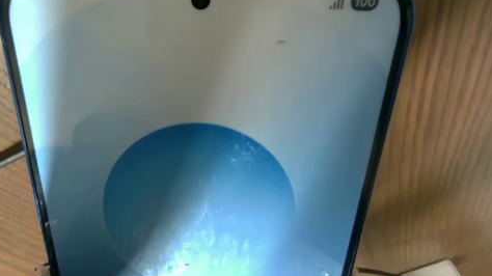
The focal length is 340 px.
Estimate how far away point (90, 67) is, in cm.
6.3
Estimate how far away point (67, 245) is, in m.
0.080
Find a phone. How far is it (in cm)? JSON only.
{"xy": [205, 97], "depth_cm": 6.4}
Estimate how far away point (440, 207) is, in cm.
27.7
